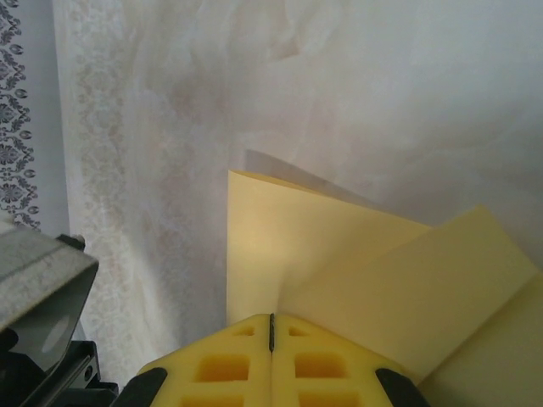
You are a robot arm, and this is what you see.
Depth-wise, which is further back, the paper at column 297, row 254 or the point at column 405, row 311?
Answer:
The paper at column 297, row 254
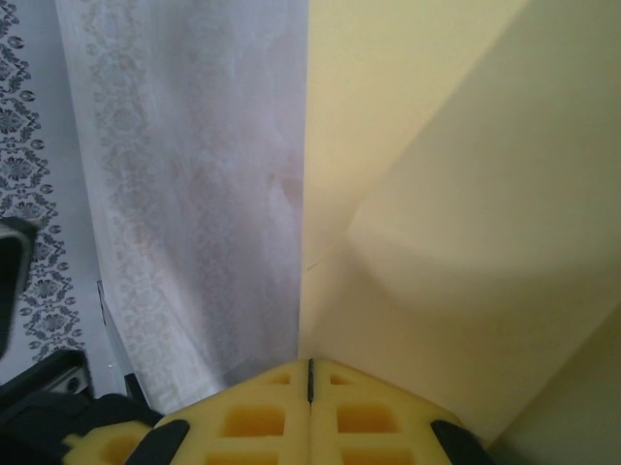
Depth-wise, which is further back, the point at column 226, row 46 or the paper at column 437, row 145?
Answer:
The point at column 226, row 46
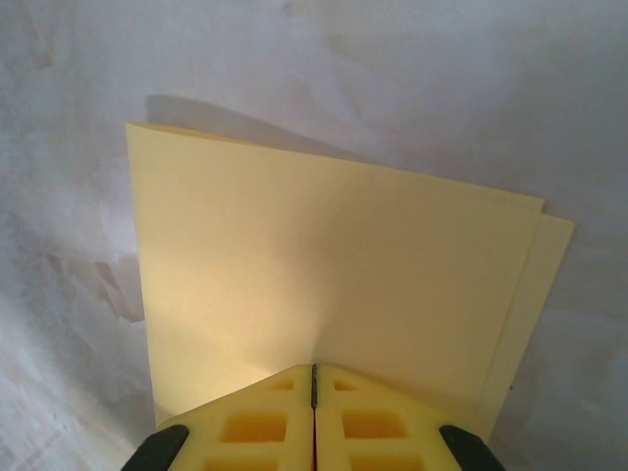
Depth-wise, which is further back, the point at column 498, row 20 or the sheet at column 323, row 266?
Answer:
The sheet at column 323, row 266
